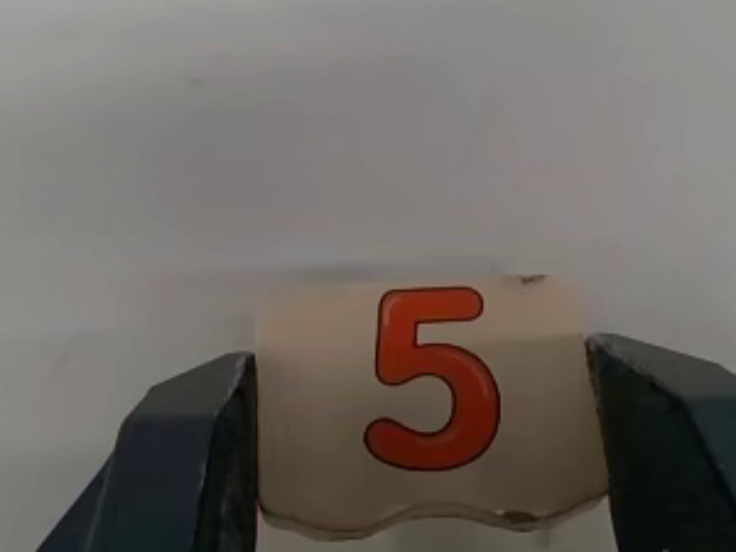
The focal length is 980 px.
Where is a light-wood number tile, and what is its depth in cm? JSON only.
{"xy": [433, 403], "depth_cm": 9.9}
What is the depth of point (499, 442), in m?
0.098
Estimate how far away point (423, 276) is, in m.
0.139
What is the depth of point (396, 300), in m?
0.105
